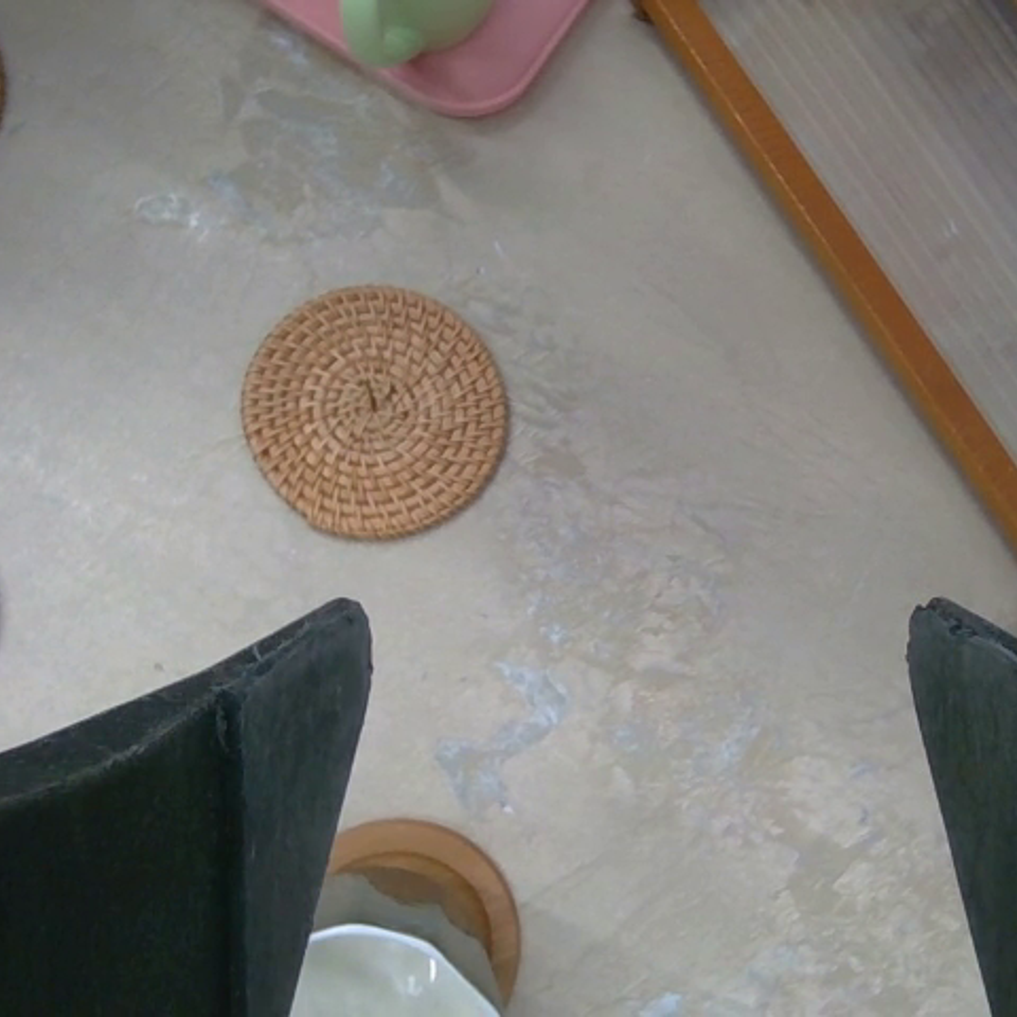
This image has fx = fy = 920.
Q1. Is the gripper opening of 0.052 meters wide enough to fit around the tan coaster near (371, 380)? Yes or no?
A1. No

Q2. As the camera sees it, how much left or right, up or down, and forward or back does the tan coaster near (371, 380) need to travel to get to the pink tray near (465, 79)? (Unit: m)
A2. 0.030 meters to the right, then 0.129 meters up, then 0.026 meters forward

